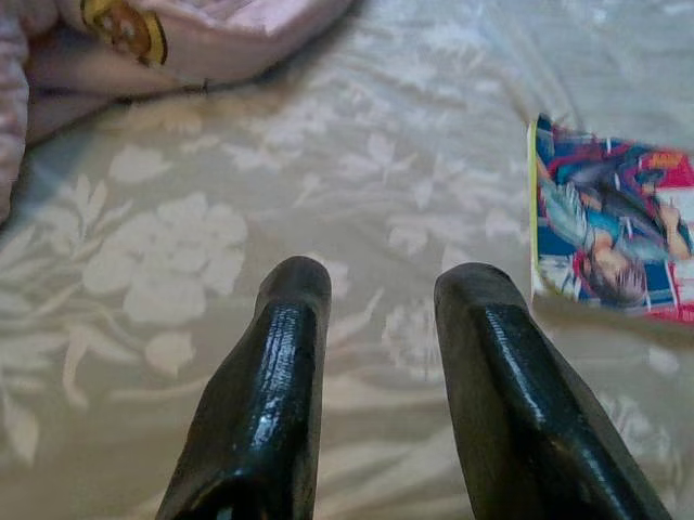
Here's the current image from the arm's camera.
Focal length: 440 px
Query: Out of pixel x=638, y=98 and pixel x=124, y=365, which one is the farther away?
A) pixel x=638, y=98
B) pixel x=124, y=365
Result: A
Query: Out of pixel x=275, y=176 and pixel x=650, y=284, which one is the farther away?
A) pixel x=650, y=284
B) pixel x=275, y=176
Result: B
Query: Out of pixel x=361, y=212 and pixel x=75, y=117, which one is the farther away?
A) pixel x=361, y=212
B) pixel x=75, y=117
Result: B
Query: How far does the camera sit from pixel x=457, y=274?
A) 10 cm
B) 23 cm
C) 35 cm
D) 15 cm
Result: A
